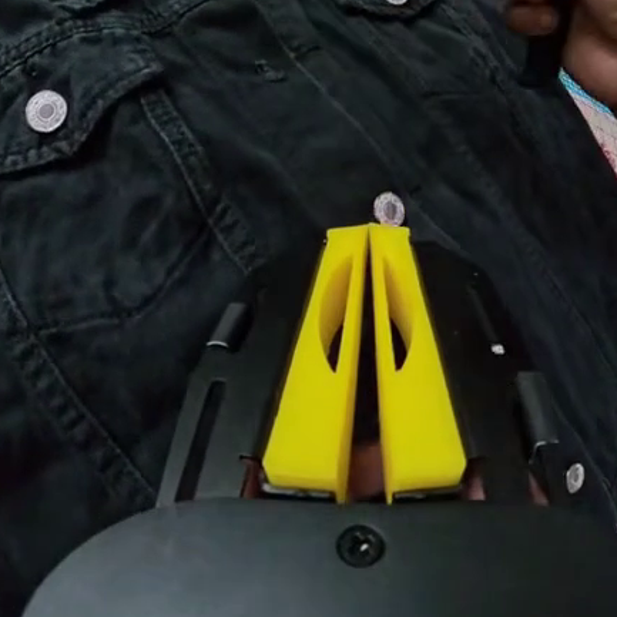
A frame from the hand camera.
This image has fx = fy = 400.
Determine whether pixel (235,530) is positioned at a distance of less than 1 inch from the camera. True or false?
False.

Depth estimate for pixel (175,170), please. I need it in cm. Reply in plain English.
Along the camera's viewing axis, pixel (175,170) is 15.4 centimetres out.

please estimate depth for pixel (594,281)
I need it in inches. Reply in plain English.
In this image, the depth of pixel (594,281) is roughly 10.0 inches.

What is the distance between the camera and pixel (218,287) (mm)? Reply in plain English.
Pixel (218,287) has a depth from the camera of 155 millimetres.

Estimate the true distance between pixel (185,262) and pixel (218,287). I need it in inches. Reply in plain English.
The 3D distance between pixel (185,262) and pixel (218,287) comes to 0.6 inches.

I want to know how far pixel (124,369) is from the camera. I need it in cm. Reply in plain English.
The z-distance from the camera to pixel (124,369) is 14.0 centimetres.

